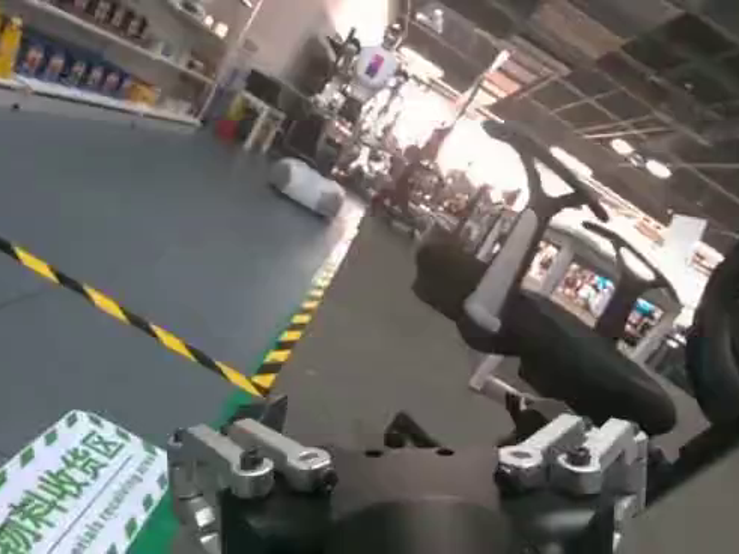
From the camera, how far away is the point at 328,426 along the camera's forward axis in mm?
1224

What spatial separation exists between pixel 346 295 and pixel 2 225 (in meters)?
1.34

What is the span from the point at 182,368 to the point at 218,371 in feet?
0.32

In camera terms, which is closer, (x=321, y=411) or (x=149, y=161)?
(x=321, y=411)

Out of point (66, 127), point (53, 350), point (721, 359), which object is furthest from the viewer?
point (66, 127)

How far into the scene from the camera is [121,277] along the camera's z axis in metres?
1.30

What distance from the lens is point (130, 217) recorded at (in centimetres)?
169.4

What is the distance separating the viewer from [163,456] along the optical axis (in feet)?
2.78

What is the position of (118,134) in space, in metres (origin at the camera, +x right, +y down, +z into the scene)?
(-1.280, -0.723, 2.508)

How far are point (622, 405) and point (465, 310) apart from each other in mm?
300

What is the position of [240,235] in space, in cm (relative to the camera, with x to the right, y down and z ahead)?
(-56.9, -18.1, 217.2)

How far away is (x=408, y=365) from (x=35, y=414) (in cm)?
134.1

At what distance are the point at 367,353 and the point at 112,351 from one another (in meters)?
0.94

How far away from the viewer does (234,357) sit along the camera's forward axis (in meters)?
1.27

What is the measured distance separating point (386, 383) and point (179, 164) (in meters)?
1.78

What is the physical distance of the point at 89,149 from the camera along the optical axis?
208.5 centimetres

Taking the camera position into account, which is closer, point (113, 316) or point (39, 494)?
point (39, 494)

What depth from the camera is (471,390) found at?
2087 mm

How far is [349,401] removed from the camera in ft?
4.61

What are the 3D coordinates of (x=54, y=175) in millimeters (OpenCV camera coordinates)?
(-1057, -341, 1650)

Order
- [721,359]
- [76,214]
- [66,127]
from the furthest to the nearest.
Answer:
[66,127]
[76,214]
[721,359]

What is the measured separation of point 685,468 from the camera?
28.32 inches
